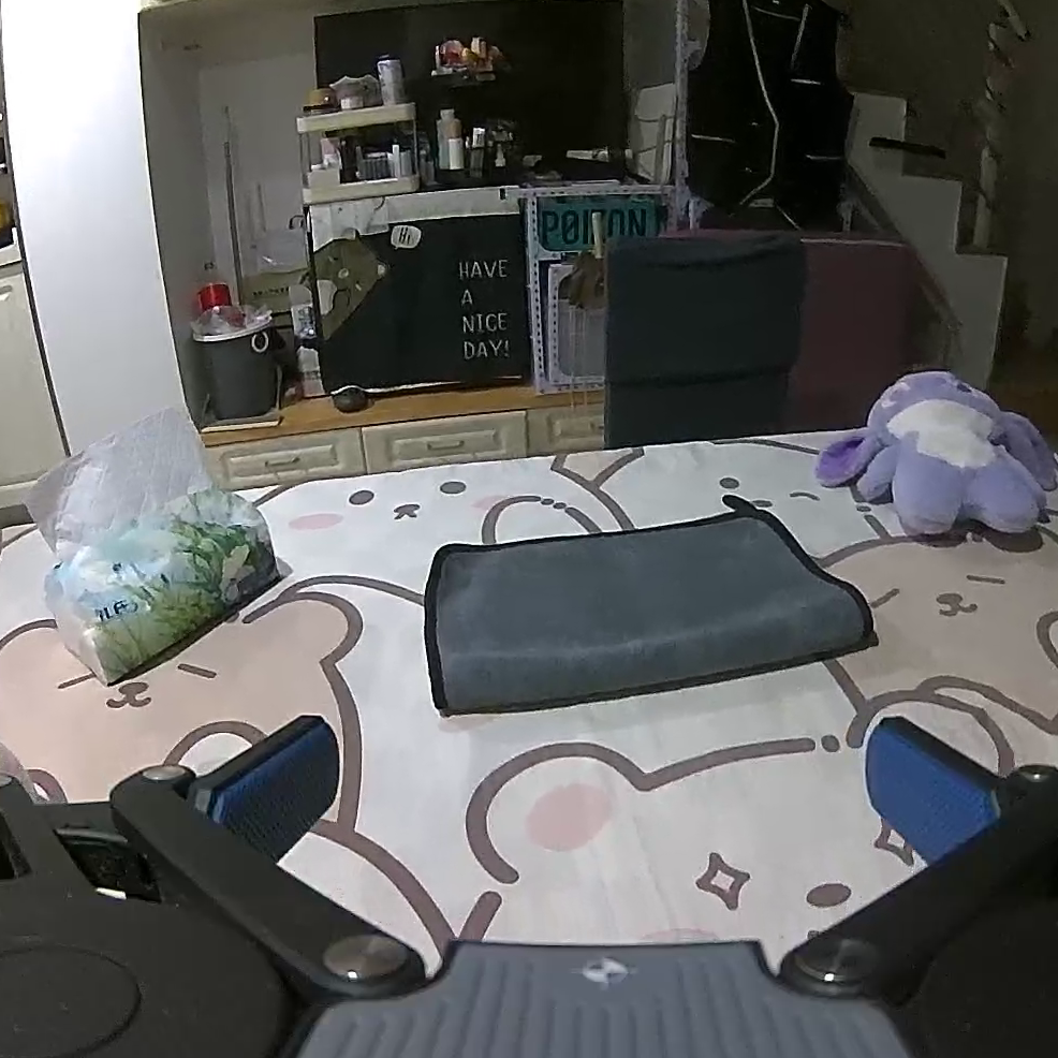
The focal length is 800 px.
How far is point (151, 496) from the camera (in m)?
0.526
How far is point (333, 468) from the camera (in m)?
2.272
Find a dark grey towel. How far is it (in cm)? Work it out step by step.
Location: (535, 623)
Edges: (426, 639), (823, 572)
Size in the image = sqrt((823 - 426)^2 + (639 - 572)^2) = 403 px
Actual size ≈ 29.8 cm
Distance = focal length * actual size / size in the image = 800 * 29.8 / 403 = 59.2 cm
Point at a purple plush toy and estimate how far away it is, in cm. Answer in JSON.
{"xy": [935, 449], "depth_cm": 67.8}
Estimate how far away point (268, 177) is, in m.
2.210
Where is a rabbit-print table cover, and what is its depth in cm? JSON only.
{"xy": [714, 812], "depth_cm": 42.3}
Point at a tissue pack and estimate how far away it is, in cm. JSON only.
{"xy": [130, 594], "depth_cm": 49.3}
